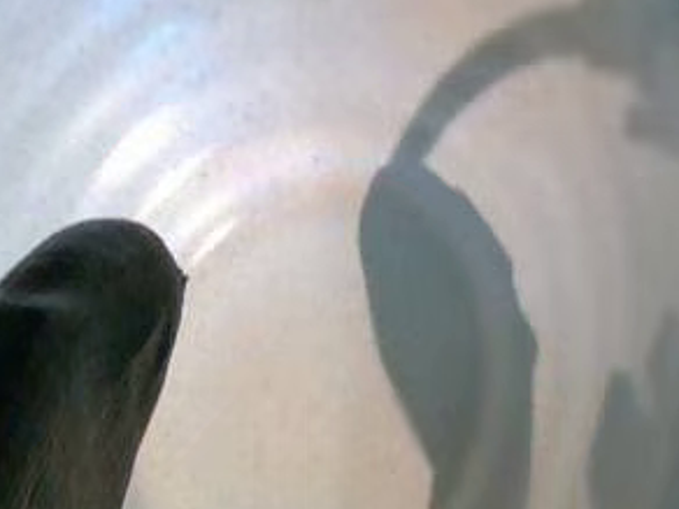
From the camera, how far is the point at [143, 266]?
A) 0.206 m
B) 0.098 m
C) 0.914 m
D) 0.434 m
B) 0.098 m
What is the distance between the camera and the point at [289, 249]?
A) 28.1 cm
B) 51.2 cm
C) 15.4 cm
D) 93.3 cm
C) 15.4 cm
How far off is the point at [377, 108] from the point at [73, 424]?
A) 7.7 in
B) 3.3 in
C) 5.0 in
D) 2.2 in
B) 3.3 in
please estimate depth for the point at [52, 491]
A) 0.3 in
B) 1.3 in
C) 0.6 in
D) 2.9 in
D) 2.9 in
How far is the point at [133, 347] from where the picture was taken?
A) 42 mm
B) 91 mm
B) 91 mm
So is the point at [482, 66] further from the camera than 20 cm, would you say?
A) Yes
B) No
B) No
